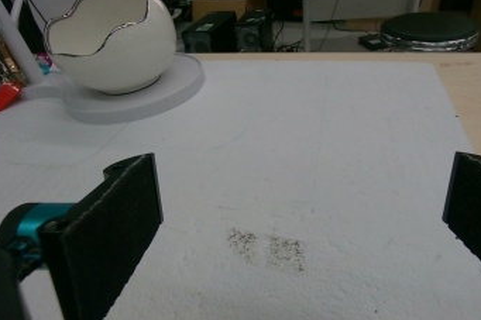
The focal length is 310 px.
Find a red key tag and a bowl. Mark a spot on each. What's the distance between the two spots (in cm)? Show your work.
Red key tag: pixel (6, 93), depth ≈ 37.3 cm
Bowl: pixel (110, 41), depth ≈ 28.9 cm
Offset in the image plane ≈ 17.5 cm
Depth offset = 37.3 - 28.9 = 8.4 cm
Straight-line distance = √(offset in the image plane² + depth offset²) = √(17.5² + 8.4²) = 19.4 cm
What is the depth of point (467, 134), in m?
0.286
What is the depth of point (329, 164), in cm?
24.4
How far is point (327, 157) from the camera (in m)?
0.251
